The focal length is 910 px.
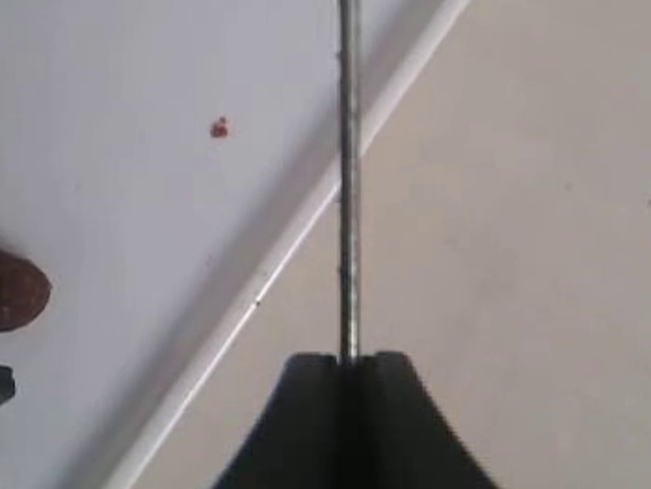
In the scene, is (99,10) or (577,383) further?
(99,10)

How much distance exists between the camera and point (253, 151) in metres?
0.282

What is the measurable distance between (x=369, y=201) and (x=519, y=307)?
53 millimetres

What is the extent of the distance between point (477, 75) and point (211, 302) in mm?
105

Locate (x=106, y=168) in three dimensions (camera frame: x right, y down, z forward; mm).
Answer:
(-69, -24, 289)

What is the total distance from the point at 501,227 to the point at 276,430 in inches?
7.09

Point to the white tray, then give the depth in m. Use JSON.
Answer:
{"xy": [103, 36], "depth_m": 0.297}

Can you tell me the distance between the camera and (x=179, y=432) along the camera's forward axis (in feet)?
0.893

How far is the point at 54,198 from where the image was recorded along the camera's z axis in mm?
290

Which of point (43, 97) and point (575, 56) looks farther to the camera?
point (43, 97)

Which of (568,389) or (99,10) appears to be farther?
(99,10)

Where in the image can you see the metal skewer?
(346,92)

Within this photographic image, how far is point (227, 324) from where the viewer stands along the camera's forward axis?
26.9cm

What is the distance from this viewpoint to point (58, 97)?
296 millimetres

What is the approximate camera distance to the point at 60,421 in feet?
0.912

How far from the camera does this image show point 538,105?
10.63 inches

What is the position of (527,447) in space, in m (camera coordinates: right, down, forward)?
(0.055, 0.055, 0.256)

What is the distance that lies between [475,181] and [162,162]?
9.7 cm

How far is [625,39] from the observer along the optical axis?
0.882 feet
